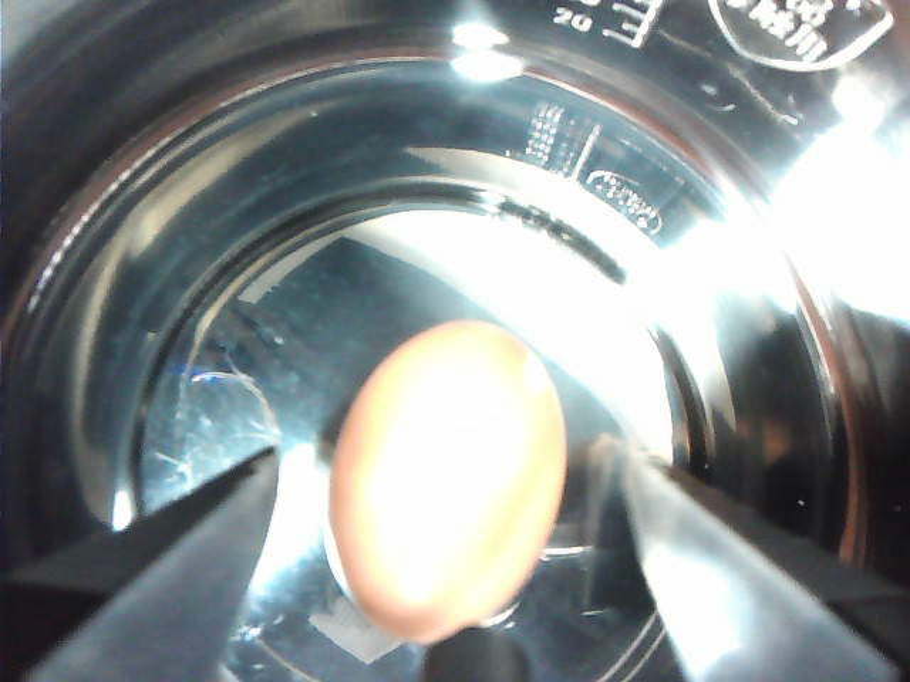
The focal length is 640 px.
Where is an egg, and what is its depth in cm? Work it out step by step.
Position in the image: (450, 462)
Endpoints: (407, 638), (486, 322)
Span in the image = sqrt((486 - 407)^2 + (638 - 322)^2) = 326 px
Real span: about 5.9 cm
Distance from the camera = focal length * real span / span in the image = 640 * 5.9 / 326 = 11.6 cm
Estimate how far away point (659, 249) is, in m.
0.149
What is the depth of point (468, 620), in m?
0.108
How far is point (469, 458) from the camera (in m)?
0.110
